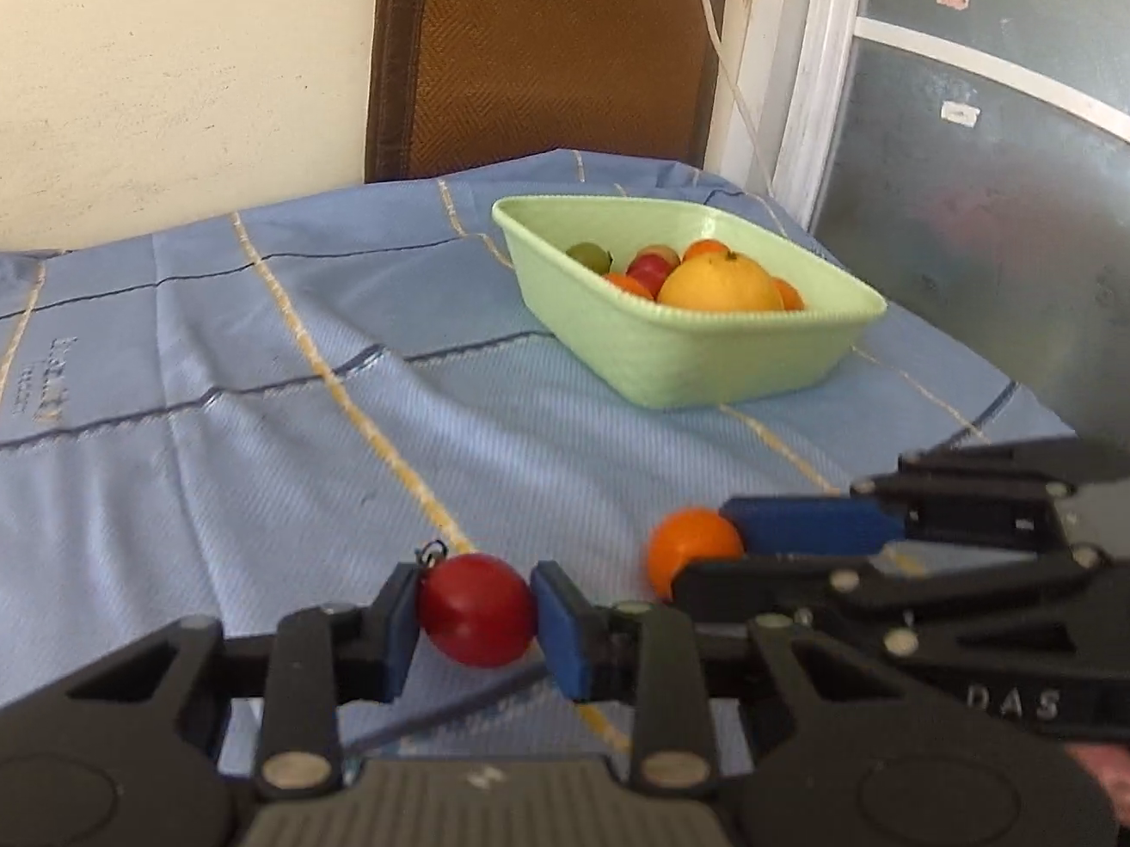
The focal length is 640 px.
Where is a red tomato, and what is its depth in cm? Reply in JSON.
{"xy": [476, 610], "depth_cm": 13.4}
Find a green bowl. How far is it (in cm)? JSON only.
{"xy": [694, 346], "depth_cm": 23.9}
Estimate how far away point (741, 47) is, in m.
0.591
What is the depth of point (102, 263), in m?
0.382
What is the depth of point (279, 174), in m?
0.456
